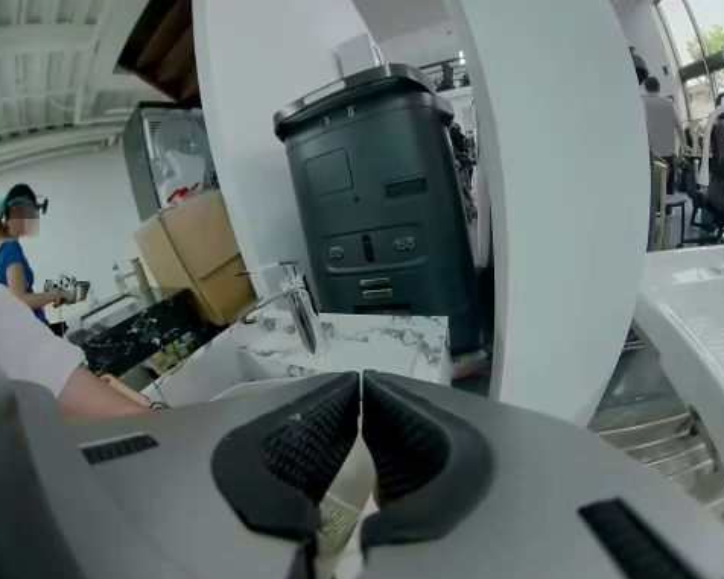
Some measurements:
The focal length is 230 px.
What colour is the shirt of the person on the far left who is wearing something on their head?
Their shirt is blue.
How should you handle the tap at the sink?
Move its handle gently, without forcing it.
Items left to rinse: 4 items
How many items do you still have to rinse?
I still have 4 items to rinse.
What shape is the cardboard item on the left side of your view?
It is box-shaped, with flat sides and straight edges.
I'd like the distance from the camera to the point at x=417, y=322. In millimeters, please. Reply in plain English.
Maybe 368 millimeters.
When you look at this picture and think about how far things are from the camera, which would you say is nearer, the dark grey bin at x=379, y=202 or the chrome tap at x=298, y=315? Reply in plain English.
It looks like the chrome tap is nearer.
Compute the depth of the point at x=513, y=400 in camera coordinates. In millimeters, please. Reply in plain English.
Estimated at 378 millimeters.
